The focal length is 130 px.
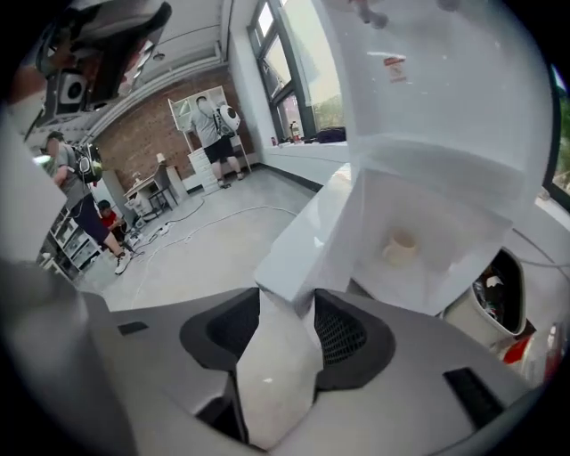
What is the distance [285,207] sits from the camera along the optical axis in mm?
1033

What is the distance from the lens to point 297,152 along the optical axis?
108.5 centimetres

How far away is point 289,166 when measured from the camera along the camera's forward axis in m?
1.400

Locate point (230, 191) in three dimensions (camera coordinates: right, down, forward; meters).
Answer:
(-0.807, -0.463, 1.794)

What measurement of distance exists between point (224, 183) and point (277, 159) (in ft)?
3.878

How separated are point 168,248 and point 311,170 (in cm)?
143.6

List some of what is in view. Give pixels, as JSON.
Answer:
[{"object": "brick wall", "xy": [143, 134]}]

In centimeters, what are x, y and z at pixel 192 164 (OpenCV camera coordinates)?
(-176.1, -112.5, 209.0)

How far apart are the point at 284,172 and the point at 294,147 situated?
0.544 m

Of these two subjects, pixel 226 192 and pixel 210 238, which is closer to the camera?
pixel 210 238

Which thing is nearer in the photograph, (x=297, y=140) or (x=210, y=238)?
(x=210, y=238)

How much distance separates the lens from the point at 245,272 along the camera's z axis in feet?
2.054

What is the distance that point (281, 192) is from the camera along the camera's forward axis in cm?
128.3

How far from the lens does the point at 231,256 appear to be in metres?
0.738

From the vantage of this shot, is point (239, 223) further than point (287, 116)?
No

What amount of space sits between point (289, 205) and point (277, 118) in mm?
1765

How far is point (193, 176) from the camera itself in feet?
8.357

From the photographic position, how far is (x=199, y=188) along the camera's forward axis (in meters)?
2.707
